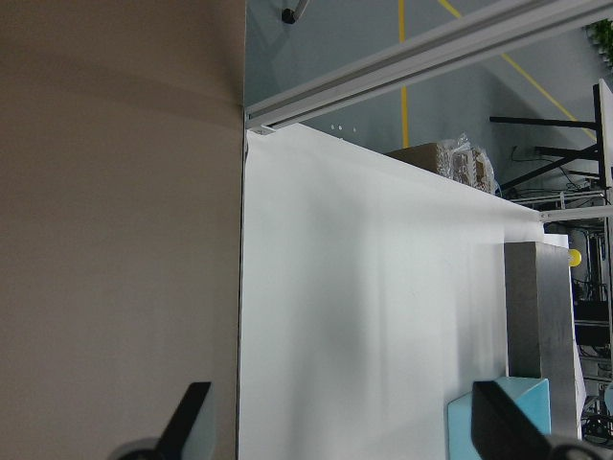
How far apart are the point at (96,391) and the point at (49,340) in real space, point to point? A rough figure will do. Reply in plain English.
I get 6 cm.
Checking: how far is the point at (492,17) from my camera right now? A rough figure will do. Reply in plain English.
It's about 34 cm away.
Guess how far the point at (49,340) is from the lens. A rough figure will do. Reply in plain English.
Somewhere near 38 cm.
Which has more distance from the camera: the point at (462,28) or the point at (138,126)? Reply in plain English.
That would be the point at (138,126).
Of the point at (153,74) and the point at (96,391), which lies nearer to the camera? Reply in plain English.
The point at (96,391) is closer to the camera.
Find the distance between the point at (155,24) and the camera. A rough figure will do. Reply in plain English.
49 cm.
